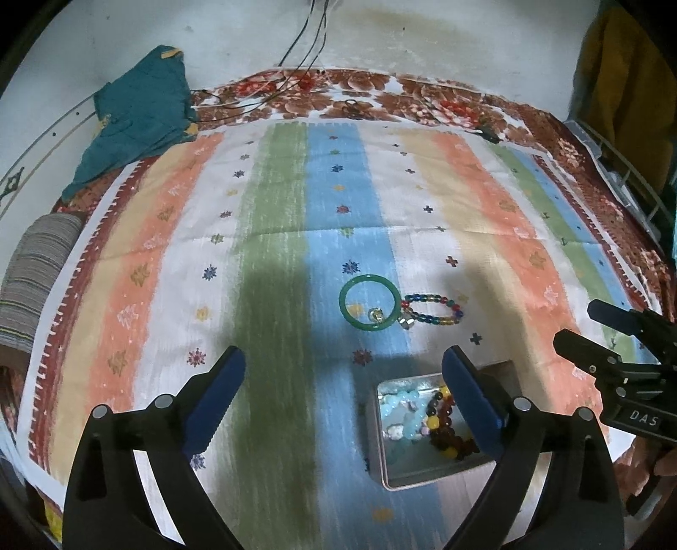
### Which one's further back, the spot at column 356, row 351 or the spot at column 257, row 148?
spot at column 257, row 148

### Out of the spot at column 350, row 83 and the spot at column 284, row 144, which one is the farther away?
spot at column 350, row 83

### depth from camera for the spot at column 338, row 255
Report lengths in mm. Number only.
344

### Which is farther out, the spot at column 279, row 294 or the spot at column 186, row 398?
spot at column 279, row 294

### Using depth, how far is the spot at column 257, row 148 from the spot at column 279, row 294 (mm)? Number only.
373

### Taking depth into account, what's the distance between the spot at column 350, row 83 and the spot at column 338, row 255 (mm)? Number only.
716

